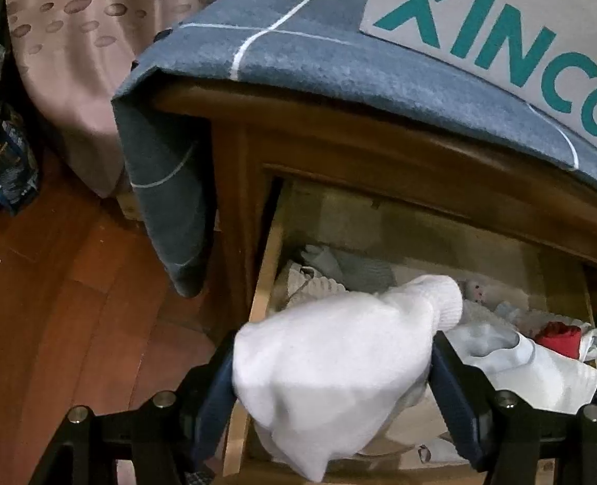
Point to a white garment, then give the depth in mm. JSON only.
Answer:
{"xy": [340, 357], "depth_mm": 95}

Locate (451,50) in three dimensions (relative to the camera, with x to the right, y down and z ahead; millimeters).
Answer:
(69, -91, 118)

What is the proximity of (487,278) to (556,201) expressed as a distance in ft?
0.82

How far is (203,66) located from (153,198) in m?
0.11

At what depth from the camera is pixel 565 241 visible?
18.4 centimetres

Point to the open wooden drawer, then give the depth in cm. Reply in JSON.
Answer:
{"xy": [262, 300], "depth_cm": 22.0}

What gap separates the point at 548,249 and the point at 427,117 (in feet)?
0.65

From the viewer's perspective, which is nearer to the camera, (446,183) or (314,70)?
(314,70)

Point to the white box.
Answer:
[548, 8]

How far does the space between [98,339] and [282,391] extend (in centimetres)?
54.6

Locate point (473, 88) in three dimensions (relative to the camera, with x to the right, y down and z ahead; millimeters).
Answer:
(63, -58, 96)

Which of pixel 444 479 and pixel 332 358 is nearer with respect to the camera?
pixel 332 358

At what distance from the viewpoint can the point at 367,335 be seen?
98 millimetres

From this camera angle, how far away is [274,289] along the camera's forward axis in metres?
0.25

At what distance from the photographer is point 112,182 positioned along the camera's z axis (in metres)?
0.49

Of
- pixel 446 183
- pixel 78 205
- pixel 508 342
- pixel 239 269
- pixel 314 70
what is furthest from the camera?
pixel 78 205

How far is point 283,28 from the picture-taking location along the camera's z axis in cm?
10.9

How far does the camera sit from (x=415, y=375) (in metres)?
0.09

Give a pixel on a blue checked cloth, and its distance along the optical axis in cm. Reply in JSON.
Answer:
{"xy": [298, 45], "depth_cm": 9.5}

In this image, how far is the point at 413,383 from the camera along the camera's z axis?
9.4 cm

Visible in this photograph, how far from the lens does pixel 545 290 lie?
333 mm
